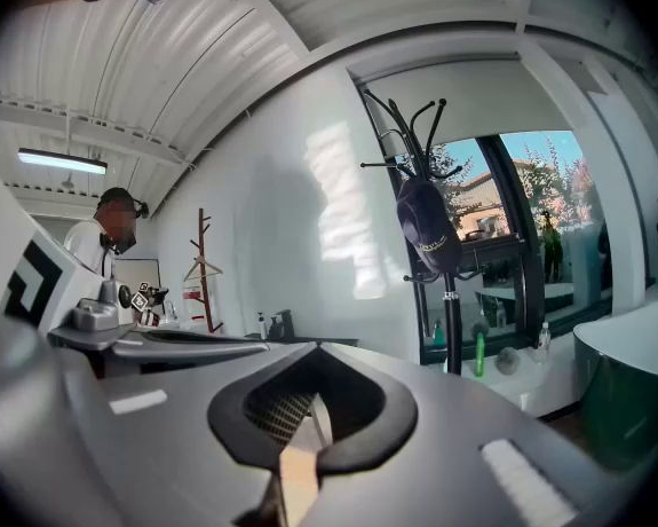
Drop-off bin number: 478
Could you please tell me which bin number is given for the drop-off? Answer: Bin 478
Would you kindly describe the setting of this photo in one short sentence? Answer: It is an indoor room with white walls and a large dark-framed window.
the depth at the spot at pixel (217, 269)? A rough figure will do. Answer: It's 97 cm away.
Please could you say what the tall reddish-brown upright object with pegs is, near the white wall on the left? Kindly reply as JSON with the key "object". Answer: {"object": "coat rack"}
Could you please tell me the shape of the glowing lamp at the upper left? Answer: Long, thin rectangle
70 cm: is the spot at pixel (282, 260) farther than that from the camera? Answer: Yes
